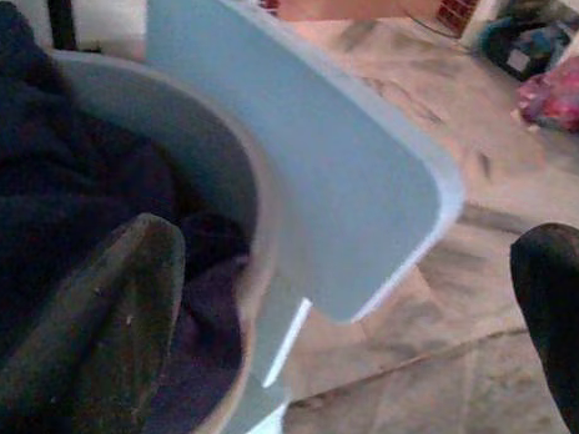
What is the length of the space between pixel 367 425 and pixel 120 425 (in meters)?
0.913

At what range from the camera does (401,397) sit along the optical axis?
3.108 feet

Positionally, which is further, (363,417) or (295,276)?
(363,417)

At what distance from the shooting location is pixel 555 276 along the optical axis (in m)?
0.084

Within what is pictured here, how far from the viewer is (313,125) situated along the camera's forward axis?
0.409 metres

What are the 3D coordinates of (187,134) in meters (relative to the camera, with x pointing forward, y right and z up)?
(0.457, -0.091, 0.075)

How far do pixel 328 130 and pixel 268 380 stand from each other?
13.55 inches

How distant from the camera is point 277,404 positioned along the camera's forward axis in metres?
0.605

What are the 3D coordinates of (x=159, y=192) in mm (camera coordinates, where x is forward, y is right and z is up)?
(396, -101, 19)

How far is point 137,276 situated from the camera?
7.7cm

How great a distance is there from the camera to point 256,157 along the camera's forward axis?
0.397 m

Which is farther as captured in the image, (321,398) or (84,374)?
(321,398)

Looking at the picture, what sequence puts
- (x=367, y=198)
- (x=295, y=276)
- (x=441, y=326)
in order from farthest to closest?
1. (x=441, y=326)
2. (x=295, y=276)
3. (x=367, y=198)

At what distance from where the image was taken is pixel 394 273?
1.279ft

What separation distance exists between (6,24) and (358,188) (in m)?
0.306

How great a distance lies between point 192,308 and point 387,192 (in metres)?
0.180

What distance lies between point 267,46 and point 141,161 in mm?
142

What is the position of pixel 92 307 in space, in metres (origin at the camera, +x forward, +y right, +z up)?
(0.067, -0.026, -0.012)

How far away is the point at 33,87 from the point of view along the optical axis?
39.3 cm

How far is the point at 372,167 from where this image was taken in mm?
377

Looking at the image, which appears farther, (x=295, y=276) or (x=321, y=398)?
(x=321, y=398)

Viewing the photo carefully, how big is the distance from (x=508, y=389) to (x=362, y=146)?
82.8 cm

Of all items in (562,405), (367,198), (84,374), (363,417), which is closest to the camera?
(84,374)
